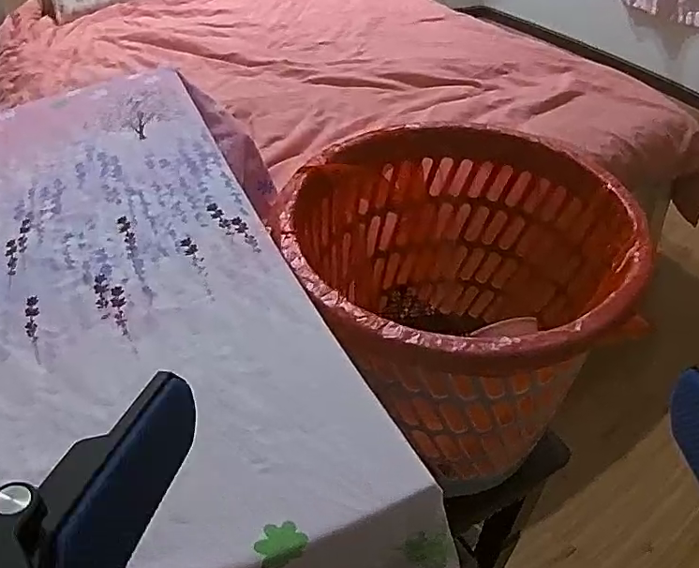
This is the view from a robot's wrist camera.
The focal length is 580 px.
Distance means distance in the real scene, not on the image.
The spot at (593, 124) lies at a distance from the spot at (24, 213) of about 100 cm.
In this image, the depth of the spot at (419, 343) is roughly 32 cm.
The distance of the spot at (102, 234) from the spot at (632, 405) is about 107 cm.
The distance from the camera to the spot at (593, 124) is 103 cm.
